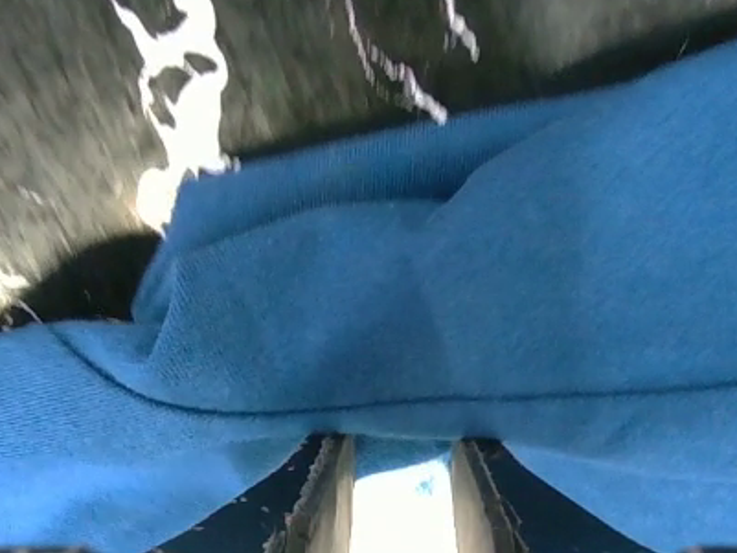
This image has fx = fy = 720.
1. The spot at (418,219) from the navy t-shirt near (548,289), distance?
Approximately 2.7 cm.
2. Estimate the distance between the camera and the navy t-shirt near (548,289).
Approximately 12.9 cm.
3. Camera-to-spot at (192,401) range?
Approximately 13.9 cm.
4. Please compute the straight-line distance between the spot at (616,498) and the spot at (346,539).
Approximately 6.1 cm.
